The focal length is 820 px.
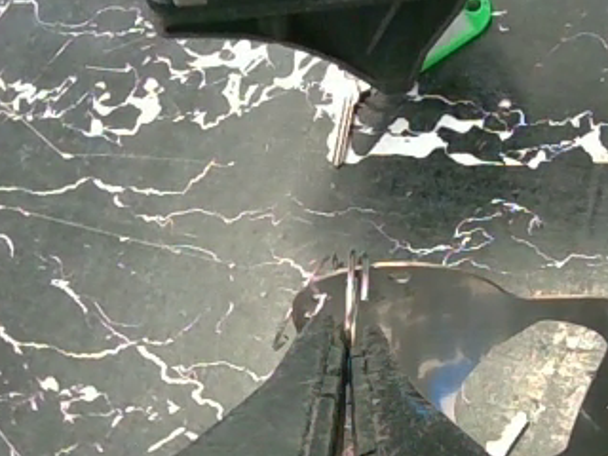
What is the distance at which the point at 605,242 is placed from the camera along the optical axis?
27.9 cm

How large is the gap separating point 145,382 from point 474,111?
0.171 metres

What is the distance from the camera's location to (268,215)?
13.48 inches

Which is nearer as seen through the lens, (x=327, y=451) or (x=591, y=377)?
(x=327, y=451)

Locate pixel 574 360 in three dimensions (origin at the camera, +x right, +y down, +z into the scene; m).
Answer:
(0.091, 0.044, 0.269)

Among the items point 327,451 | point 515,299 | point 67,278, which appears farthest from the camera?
point 67,278

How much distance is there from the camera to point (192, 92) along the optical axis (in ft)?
1.270

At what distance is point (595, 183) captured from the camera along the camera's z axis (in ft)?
0.946

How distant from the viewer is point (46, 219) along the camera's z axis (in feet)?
1.295

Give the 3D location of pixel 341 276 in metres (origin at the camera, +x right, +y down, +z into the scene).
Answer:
(0.015, 0.019, 0.318)

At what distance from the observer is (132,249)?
366 millimetres

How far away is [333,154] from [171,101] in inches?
3.70

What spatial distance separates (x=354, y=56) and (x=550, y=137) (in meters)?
0.080

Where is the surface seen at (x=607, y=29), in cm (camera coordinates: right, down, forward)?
(11.7, -7.6, 30.9)

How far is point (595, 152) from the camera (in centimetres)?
29.3

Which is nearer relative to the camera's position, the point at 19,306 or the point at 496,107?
the point at 496,107

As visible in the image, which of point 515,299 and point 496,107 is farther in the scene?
point 496,107

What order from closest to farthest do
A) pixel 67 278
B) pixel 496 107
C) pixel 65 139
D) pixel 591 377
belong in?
pixel 591 377, pixel 496 107, pixel 67 278, pixel 65 139

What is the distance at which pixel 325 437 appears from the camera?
89 millimetres

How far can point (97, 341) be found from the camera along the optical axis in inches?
13.99

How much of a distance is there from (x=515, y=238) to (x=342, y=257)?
0.067 metres

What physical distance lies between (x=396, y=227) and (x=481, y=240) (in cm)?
3.5

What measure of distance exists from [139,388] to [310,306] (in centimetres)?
7.9
